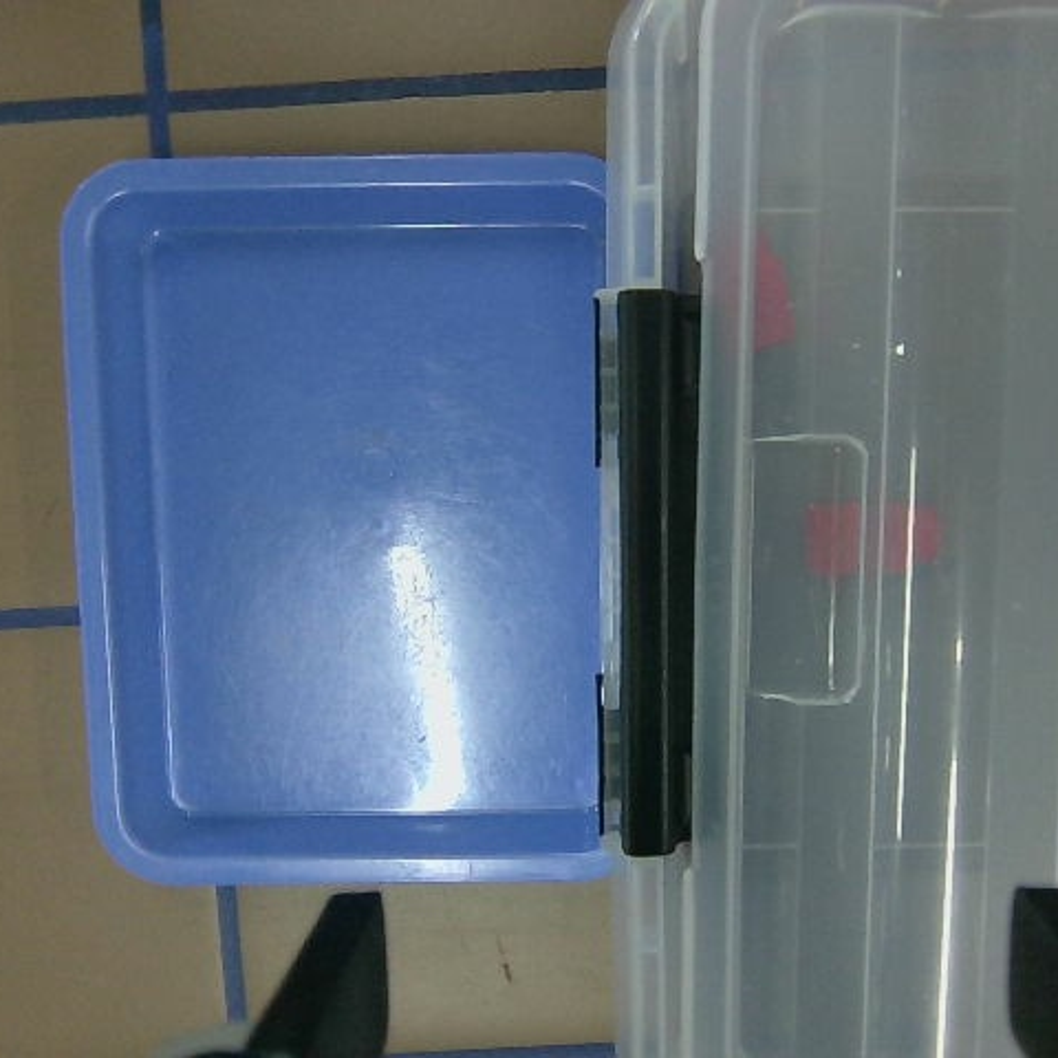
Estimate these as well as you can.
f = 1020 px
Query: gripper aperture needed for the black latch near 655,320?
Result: 2.3 cm
